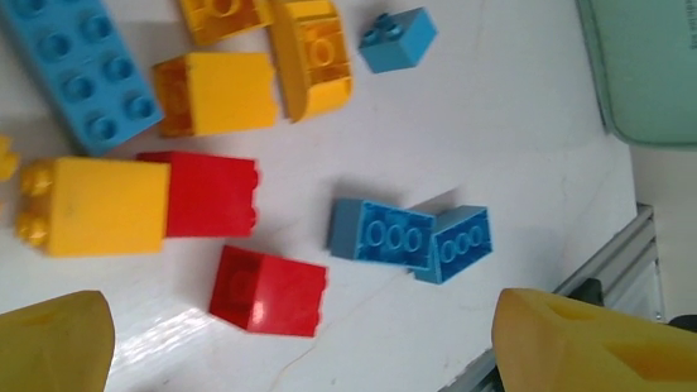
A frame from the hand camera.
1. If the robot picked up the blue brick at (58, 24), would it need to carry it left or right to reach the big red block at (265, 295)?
right
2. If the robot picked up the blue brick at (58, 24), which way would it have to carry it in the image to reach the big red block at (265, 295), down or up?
down
